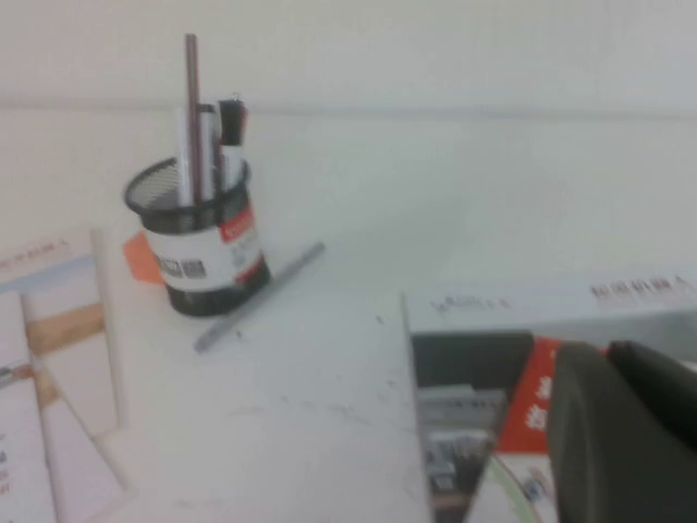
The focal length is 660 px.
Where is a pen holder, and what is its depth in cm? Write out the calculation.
Pixel: (202, 256)
Edge pixels: (150, 245), (254, 224)
Size in the image = √((254 - 150)² + (245 - 224)²) = 106 px
Physical size ≈ 7.9 cm
Distance from the camera = focal length · physical size / size in the image = 660 · 7.9 / 106 = 49.2 cm
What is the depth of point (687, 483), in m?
0.066
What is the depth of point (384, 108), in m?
0.801
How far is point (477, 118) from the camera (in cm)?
75.6
